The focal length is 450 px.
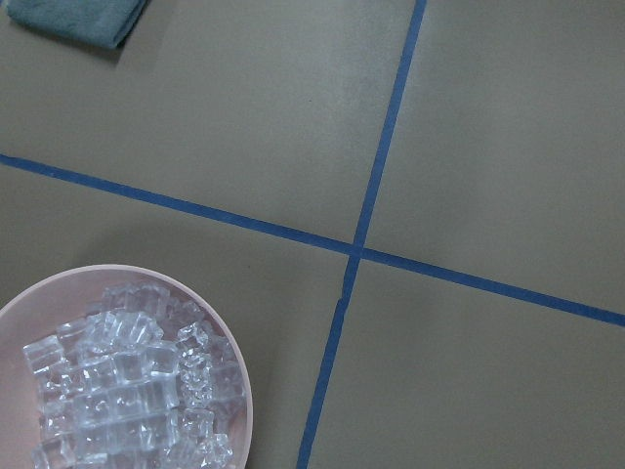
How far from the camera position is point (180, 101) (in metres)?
0.43

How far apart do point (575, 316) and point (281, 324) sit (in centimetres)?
25.9

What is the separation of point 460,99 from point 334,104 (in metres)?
0.12

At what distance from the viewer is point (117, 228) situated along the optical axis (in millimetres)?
412

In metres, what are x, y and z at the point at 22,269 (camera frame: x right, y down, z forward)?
(-0.263, 0.033, 0.408)

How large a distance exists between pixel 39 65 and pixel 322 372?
394 millimetres

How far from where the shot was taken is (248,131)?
1.383 ft

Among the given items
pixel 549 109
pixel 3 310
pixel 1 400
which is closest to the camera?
pixel 3 310

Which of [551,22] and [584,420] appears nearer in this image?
[584,420]

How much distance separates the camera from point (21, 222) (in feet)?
1.36

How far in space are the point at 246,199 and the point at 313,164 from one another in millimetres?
70

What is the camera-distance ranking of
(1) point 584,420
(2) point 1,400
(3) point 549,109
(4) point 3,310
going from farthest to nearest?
1. (3) point 549,109
2. (1) point 584,420
3. (2) point 1,400
4. (4) point 3,310

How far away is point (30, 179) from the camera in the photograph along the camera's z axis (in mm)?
418

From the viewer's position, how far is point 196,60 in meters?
0.43

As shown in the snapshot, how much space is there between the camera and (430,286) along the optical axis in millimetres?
401

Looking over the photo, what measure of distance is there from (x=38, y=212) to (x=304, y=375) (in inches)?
11.19

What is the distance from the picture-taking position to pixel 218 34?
434mm

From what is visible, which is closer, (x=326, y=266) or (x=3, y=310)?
(x=3, y=310)

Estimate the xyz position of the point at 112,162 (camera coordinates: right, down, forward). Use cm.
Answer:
(-18.7, -6.5, 41.9)

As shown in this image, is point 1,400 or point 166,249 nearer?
point 1,400

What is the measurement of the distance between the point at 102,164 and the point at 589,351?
46.8 centimetres

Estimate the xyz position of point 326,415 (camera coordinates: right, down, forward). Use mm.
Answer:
(11, 157, 388)

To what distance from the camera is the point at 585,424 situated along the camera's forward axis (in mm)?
385
